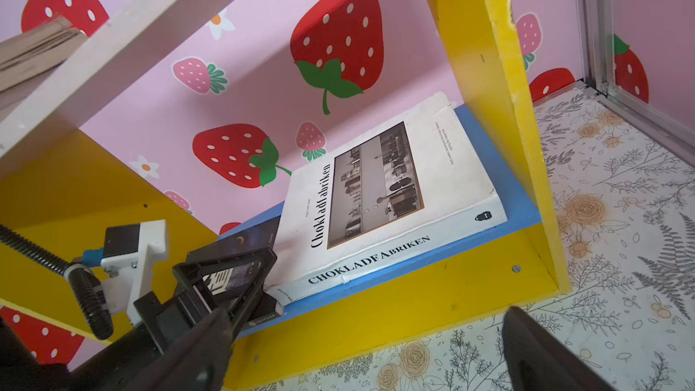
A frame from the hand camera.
For horizontal centring in the image, the blue board at (518, 206) has to move to the left.
Looking at the gripper, you'd find the thick white book off to the right in this shot.
